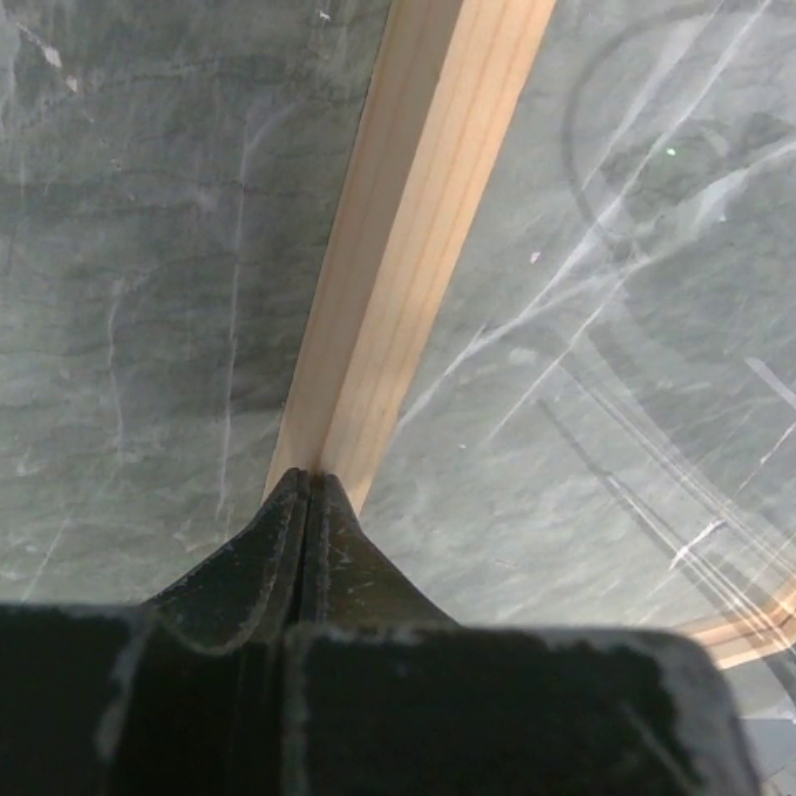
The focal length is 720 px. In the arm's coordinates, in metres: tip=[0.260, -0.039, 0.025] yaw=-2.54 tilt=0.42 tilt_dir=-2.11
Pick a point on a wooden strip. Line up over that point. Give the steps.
Wooden strip: pixel (461, 45)
Where the gripper would land: (292, 439)
Gap right in the picture ≈ 0.027 m
Gap up in the picture ≈ 0.082 m
Picture right, in the arm's axes = (cos(yaw), sin(yaw)) = (cos(-2.54), sin(-2.54)) = (-0.824, -0.566)
Picture up, in the arm's axes = (-sin(yaw), cos(yaw)) = (0.566, -0.824)
Move = gap right × picture right + gap up × picture up = 0.027 × (-0.824, -0.566) + 0.082 × (0.566, -0.824) = (0.024, -0.083) m
New position = tip + move = (0.260, -0.039) + (0.024, -0.083) = (0.284, -0.122) m
Distance to move = √(0.024² + (-0.083)²) = 0.086 m
Already lined up (within 0.02 m)? 0.086 ≥ 0.02, so no
